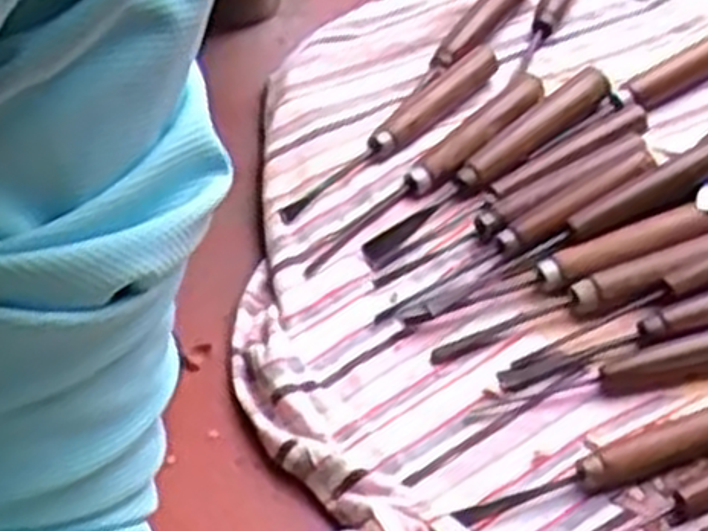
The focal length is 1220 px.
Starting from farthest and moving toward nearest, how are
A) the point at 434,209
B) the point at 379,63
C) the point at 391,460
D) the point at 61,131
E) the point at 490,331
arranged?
the point at 379,63 → the point at 434,209 → the point at 490,331 → the point at 391,460 → the point at 61,131

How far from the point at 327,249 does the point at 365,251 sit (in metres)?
0.022

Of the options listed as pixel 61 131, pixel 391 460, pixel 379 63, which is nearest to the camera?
pixel 61 131

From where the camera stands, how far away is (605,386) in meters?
0.626

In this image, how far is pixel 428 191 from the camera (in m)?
0.720

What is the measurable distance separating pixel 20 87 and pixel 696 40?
2.345 ft

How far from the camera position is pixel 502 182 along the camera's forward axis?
2.365 feet

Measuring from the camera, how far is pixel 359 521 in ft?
1.803

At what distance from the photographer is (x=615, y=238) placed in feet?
2.265

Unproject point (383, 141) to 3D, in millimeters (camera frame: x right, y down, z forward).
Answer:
(18, -75, 741)

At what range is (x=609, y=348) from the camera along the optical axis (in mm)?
643

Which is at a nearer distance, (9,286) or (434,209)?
(9,286)

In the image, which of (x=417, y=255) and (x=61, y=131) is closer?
(x=61, y=131)

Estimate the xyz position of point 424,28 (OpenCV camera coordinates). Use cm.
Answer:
(4.8, -16.2, 83.5)

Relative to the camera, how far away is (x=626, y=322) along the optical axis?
2.128ft

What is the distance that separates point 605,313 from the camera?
65.5 centimetres

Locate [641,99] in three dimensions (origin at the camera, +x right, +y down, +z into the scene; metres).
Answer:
(0.178, -0.103, 0.765)

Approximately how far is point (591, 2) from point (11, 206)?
727mm

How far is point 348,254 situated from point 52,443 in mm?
454

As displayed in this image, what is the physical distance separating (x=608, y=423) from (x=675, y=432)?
1.26 inches

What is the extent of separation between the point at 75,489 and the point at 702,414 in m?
0.426

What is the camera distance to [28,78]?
201 millimetres

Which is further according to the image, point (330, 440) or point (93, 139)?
point (330, 440)
